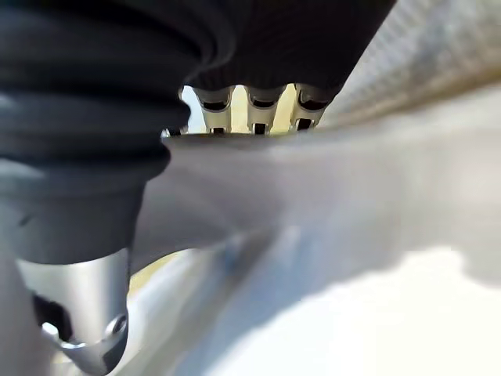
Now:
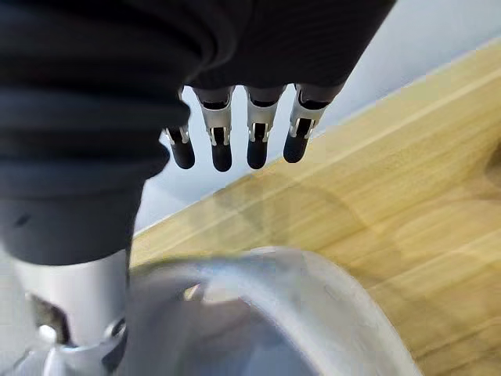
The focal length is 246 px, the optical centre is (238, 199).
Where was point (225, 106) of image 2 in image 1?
on the gripper
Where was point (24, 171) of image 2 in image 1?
on the gripper
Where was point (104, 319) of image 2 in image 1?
on the gripper
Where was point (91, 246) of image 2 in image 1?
on the gripper
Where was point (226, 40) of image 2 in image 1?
on the gripper
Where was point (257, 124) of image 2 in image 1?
on the gripper
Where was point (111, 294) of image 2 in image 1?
on the gripper
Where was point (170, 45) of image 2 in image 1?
on the gripper
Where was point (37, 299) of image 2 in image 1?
on the gripper
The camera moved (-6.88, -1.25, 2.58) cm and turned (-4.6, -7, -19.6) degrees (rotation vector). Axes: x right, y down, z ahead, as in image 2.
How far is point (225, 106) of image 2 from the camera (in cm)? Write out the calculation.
Match in image 1: it moves with the camera, so can't triangulate
Depth by eye ≈ 13.3 cm
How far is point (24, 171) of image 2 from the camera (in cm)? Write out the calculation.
Match in image 1: it moves with the camera, so can't triangulate
Depth by eye ≈ 4.6 cm
